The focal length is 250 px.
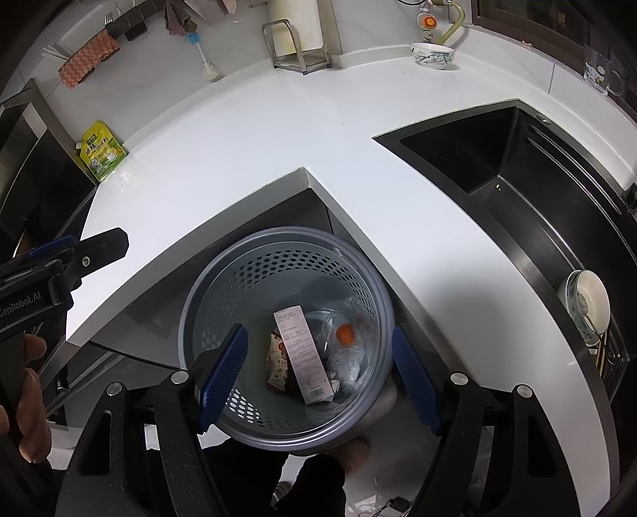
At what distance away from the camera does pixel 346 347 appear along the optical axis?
45.6cm

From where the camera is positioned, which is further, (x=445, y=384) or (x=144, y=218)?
(x=144, y=218)

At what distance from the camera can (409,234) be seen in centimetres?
19.9

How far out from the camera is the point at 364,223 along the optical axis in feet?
0.698

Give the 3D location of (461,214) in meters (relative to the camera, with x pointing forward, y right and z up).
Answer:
(0.197, 0.133, 0.053)

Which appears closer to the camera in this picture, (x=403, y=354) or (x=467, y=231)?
(x=403, y=354)

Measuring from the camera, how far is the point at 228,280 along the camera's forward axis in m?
0.338

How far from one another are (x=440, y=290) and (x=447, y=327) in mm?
30

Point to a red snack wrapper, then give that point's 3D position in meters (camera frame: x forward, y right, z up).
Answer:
(279, 366), at (0.428, -0.075, -0.177)

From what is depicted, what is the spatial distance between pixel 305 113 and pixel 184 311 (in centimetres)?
35.2

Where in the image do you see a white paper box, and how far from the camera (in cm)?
(303, 354), 43.0 cm

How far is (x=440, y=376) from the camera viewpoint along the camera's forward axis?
76 mm

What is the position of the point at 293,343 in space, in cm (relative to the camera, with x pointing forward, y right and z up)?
(44.3, -4.8, -13.5)

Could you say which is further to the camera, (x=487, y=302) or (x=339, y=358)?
(x=339, y=358)

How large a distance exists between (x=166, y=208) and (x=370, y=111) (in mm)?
334

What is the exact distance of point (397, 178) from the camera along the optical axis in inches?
9.14

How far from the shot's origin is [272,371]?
0.425m

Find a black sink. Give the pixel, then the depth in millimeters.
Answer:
[518,191], 413 millimeters

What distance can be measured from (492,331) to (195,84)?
33.74 inches

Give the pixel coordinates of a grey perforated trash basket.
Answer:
[207,294]

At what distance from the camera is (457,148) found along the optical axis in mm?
318
